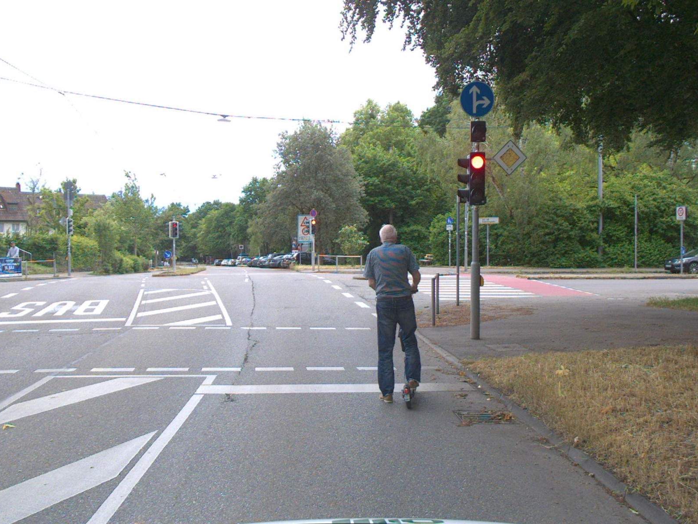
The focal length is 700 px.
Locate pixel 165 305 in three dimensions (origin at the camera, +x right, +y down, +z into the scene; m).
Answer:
(-4.95, 1.12, 19.06)

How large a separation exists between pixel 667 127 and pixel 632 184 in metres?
27.9

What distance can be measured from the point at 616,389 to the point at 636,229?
135ft

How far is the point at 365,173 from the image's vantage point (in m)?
61.4

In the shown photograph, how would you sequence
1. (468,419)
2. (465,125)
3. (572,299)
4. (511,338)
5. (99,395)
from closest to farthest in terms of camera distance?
1. (468,419)
2. (99,395)
3. (511,338)
4. (572,299)
5. (465,125)

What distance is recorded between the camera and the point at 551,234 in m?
42.5

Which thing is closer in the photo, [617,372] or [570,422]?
[570,422]

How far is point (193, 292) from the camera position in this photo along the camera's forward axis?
23.4m

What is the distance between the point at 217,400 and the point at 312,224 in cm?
4591

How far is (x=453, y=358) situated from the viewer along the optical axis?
10.2 metres

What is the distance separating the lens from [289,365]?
980cm

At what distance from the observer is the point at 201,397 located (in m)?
7.53

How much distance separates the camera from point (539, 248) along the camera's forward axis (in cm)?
4243

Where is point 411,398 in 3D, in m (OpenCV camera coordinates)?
(0.63, 1.32, 7.13)

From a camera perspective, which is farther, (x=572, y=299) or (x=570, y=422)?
(x=572, y=299)

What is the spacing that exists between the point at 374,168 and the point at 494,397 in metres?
54.3

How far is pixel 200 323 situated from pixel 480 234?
30851 mm

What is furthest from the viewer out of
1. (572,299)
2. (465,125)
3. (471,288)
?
(465,125)

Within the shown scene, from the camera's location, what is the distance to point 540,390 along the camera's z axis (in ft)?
22.3

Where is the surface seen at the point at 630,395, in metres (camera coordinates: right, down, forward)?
(2.53, 1.14, 6.32)

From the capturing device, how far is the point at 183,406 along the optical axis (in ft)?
23.3

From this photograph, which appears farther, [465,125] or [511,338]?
[465,125]

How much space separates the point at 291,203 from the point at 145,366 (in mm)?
43684
